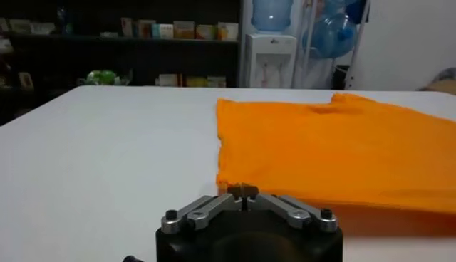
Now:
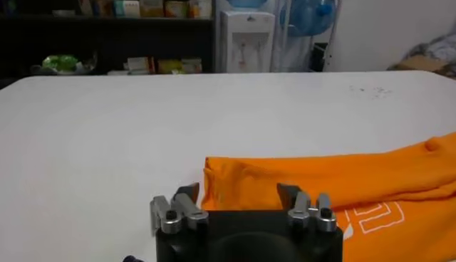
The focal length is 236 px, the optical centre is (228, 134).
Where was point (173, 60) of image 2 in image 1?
[200, 77]
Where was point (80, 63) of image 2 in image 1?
[118, 78]
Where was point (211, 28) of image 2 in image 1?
[236, 49]
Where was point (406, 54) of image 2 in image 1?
[434, 78]
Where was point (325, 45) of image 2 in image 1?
[347, 67]
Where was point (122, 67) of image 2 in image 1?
[154, 83]
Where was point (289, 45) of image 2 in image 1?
[311, 66]
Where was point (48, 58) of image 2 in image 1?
[92, 73]
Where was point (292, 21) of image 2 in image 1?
[314, 43]
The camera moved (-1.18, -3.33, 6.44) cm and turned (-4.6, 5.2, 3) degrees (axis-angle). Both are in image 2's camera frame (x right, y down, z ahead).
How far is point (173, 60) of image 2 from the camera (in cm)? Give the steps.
Same point in image 1: (200, 77)
Lens distortion: small
Corrected for the turn = (200, 77) rotated by (4.6, -5.2, -3) degrees = (173, 58)
Parallax in y = 58 − 60 = -2 px, too small to triangulate
Depth ≈ 172.0 cm
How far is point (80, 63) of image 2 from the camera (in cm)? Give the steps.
Same point in image 1: (118, 78)
Lens distortion: small
Corrected for the turn = (118, 78) rotated by (4.6, -5.2, -3) degrees = (84, 61)
Parallax in x = 84 − 80 = 4 px, too small to triangulate
Depth ≈ 145.7 cm
